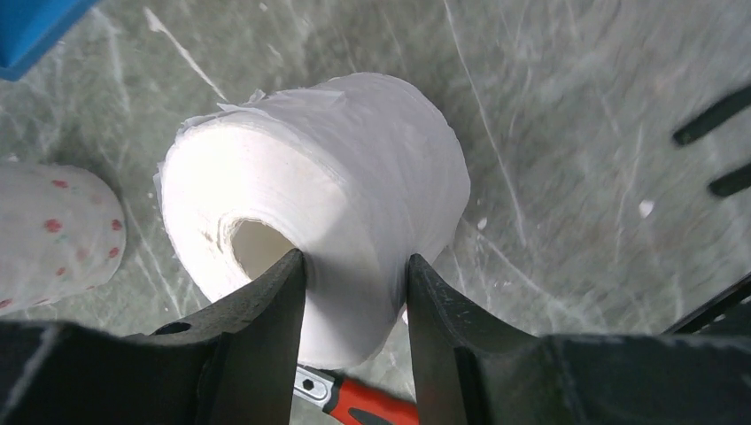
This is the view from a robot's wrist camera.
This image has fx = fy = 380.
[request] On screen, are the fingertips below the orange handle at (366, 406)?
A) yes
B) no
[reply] B
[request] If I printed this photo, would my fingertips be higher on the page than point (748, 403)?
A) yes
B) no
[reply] A
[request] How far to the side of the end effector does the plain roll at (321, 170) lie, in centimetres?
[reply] 1.1 centimetres left
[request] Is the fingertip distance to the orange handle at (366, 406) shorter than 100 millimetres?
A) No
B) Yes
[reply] A
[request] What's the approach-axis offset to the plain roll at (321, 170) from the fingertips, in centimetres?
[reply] 0.6 centimetres
